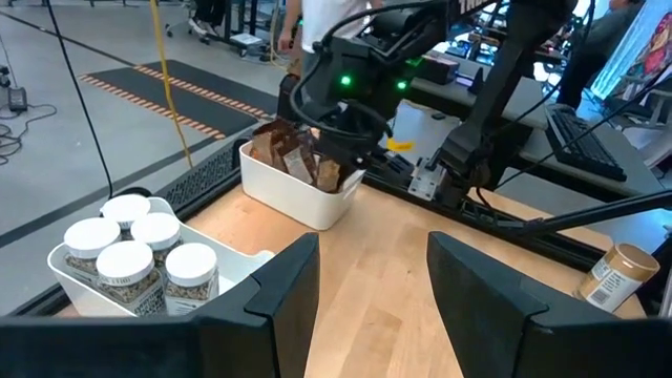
Q1. What advance is still needed to bring the fingertips level with the white tray at pixel [238, 264] (centimeters)? Answer in a sentence.
A1. I'd say 26.5 centimetres.

Q2. The white tray at pixel [238, 264] sideways from the fingers: how far (centimeters)? Tell me briefly.
A2. Probably 13.4 centimetres left.

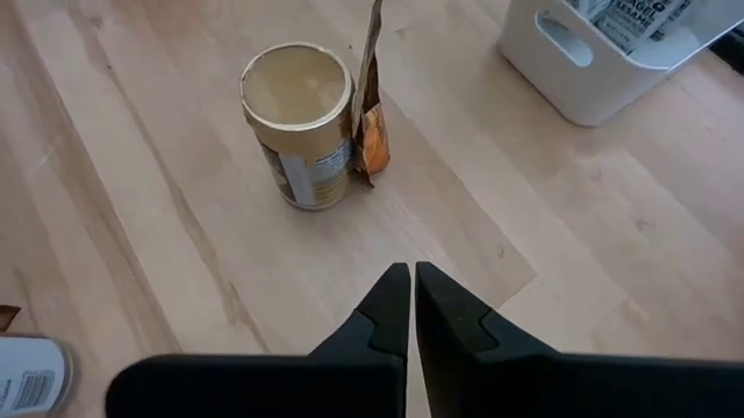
Q3. What advance is still needed to bring the fingertips level with the brown pouch at pixel [367, 127] (centimeters)? Answer in a sentence.
A3. I'd say 13.2 centimetres.

Q4. The brown pouch at pixel [367, 127] sideways from the fingers: how far (centimeters)? Tell me briefly.
A4. Probably 1.4 centimetres left.

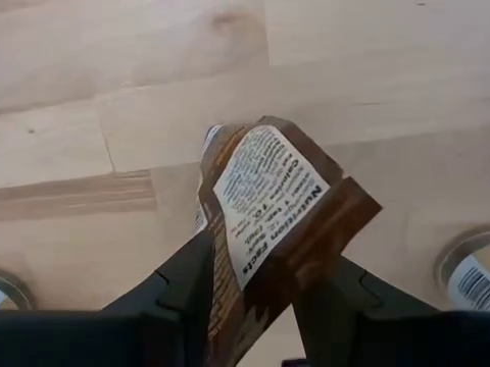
Q5. The dark brown crinkled pouch at pixel [283, 213] sideways from the fingers: how far (centimeters)? Tell me briefly.
A5. Probably 0.9 centimetres right.

